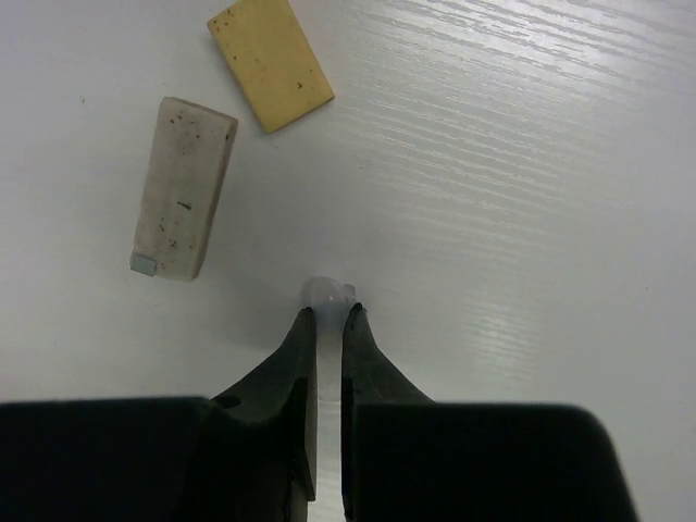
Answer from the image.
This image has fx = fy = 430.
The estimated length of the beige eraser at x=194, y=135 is 5.4 cm.
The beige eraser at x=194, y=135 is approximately 2.1 cm in width.
